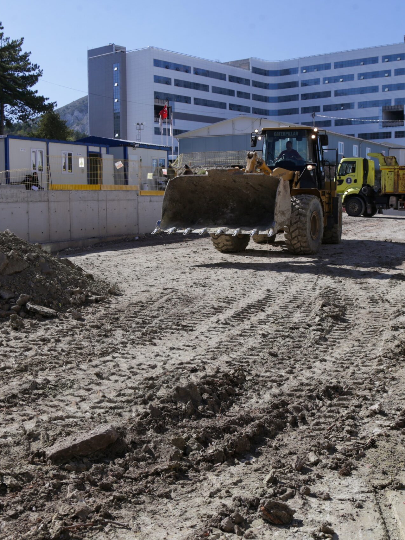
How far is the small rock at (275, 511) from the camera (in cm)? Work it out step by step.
Endpoints: (259, 506), (292, 518)
Real size ~ 20.1 cm
Apparent size = sqrt((292 - 259)**2 + (518 - 506)**2) = 35 px
Focal length ~ 580 px
Depth = focal length * real size / apparent size = 580 * 20.1 / 35 = 333.1 cm
